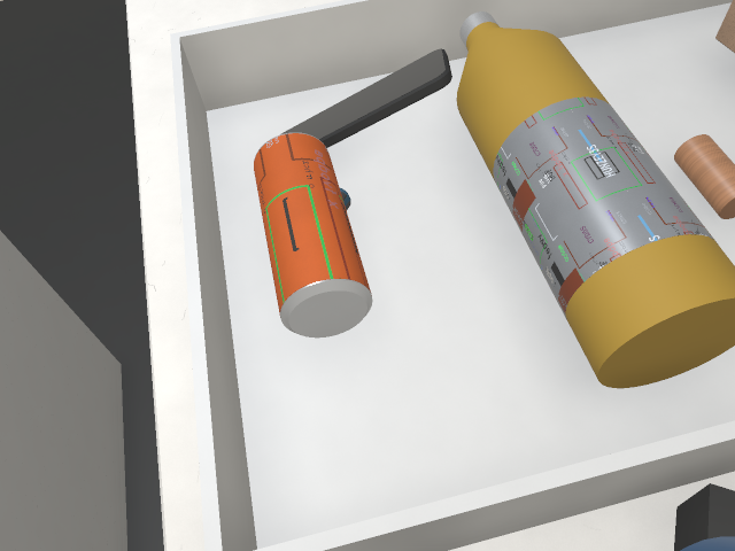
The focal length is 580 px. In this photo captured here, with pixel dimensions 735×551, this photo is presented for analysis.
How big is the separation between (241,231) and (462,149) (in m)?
0.18

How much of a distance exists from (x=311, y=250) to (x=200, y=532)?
0.16 meters

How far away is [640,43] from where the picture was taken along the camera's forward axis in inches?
20.92

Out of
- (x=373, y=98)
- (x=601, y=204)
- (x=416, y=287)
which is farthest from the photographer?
(x=373, y=98)

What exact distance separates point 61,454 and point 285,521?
0.83 meters

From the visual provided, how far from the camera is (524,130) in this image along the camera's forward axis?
36.4 cm

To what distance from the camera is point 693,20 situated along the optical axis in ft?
1.79

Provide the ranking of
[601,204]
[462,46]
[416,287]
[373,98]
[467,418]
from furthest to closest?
[462,46], [373,98], [416,287], [467,418], [601,204]

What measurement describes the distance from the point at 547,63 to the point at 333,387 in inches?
9.85

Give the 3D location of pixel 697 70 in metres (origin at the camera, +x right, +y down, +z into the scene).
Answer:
(0.285, -0.177, 0.503)

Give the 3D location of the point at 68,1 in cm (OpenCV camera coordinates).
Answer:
(-121.3, -111.1, 236.8)

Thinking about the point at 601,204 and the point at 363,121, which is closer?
the point at 601,204

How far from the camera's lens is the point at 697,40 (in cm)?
52.8

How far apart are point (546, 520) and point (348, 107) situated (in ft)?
1.00

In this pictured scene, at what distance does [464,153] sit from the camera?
0.46 metres

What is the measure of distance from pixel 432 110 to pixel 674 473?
1.093 ft

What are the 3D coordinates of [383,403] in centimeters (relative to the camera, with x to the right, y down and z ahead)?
(0.9, 7.6, 34.6)

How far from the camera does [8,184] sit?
69.27 inches

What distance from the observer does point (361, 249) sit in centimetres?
41.5

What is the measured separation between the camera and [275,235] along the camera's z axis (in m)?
0.34

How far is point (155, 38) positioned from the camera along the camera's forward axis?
1.957 feet

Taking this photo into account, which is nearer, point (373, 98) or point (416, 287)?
point (416, 287)

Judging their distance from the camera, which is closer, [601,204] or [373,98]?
[601,204]
